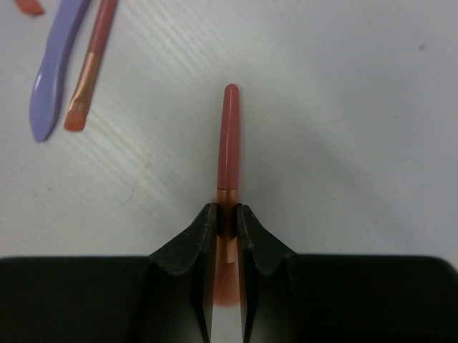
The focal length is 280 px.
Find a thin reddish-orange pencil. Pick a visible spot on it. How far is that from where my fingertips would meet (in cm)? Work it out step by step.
Where the fingertips would meet: at (226, 209), depth: about 14.9 cm
Thin reddish-orange pencil: at (229, 136), depth: about 13.7 cm
Forward = object depth - fingertip depth = 13.7 - 14.9 = -1.2 cm
Right of the fingertips: about 0.1 cm
Down from the fingertips: about -3.7 cm
Total distance = sqrt(forward^2 + right^2 + down^2) = sqrt((-1.2)^2 + 0.1^2 + (-3.7)^2) = 3.9 cm
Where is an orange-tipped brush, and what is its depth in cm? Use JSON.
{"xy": [89, 68], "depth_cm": 12.9}
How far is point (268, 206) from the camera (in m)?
0.151
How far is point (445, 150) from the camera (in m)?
0.147
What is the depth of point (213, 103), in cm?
13.7
